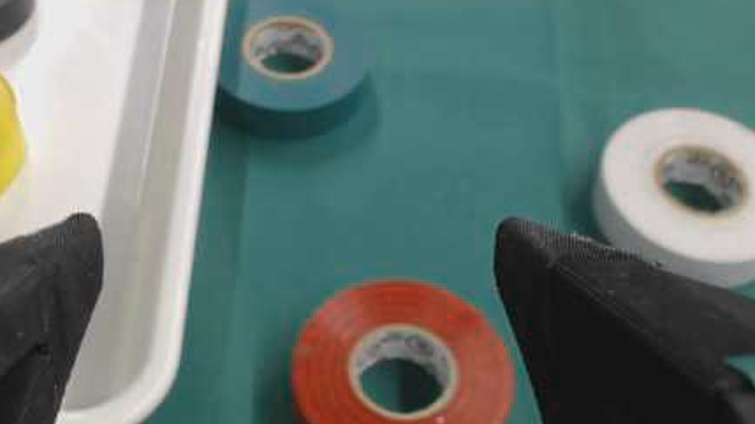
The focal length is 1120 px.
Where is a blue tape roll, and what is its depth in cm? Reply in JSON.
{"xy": [273, 101], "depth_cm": 44.9}
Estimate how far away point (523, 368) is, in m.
0.40
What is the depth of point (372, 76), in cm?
48.5
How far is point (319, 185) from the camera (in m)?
0.45
